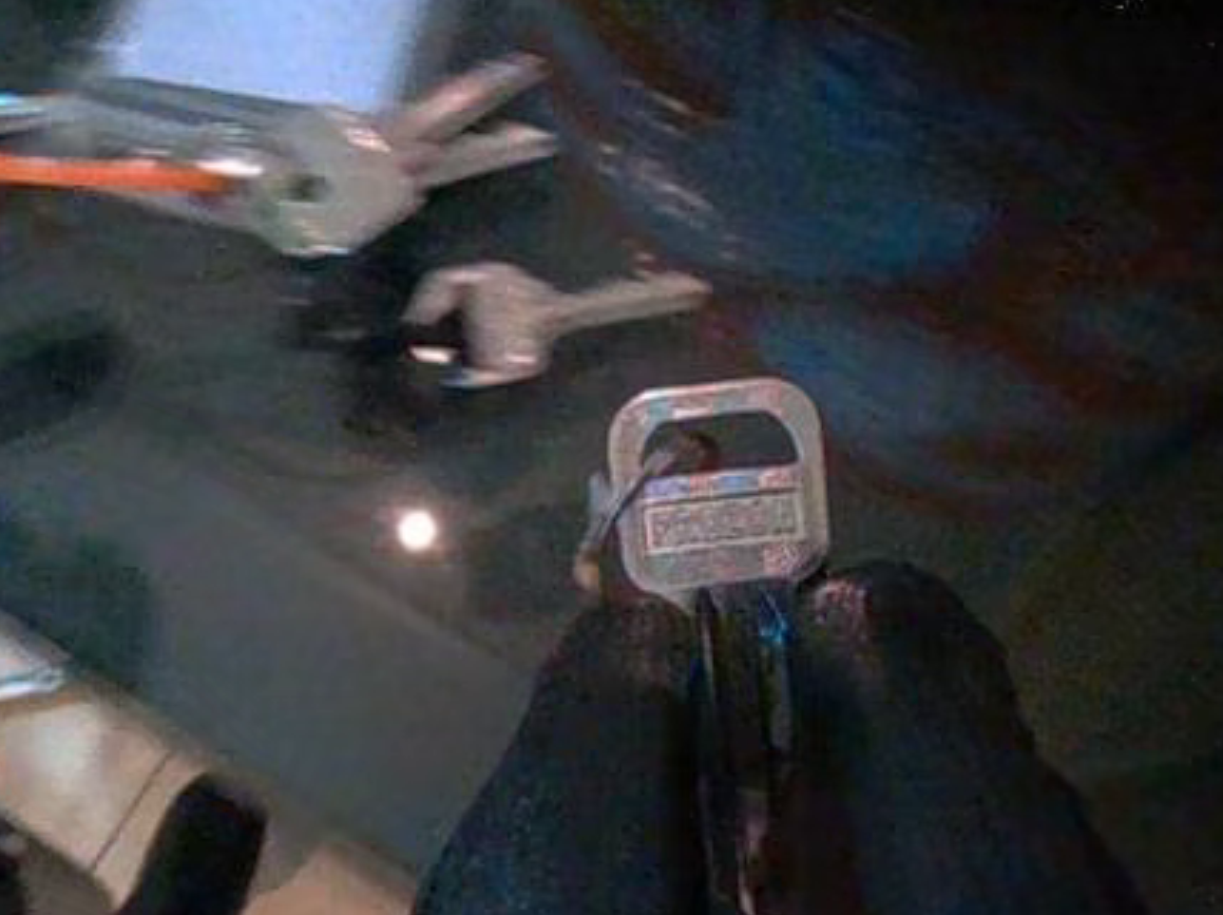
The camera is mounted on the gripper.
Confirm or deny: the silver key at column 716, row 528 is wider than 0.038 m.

no

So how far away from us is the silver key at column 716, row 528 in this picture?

approximately 0.099 m

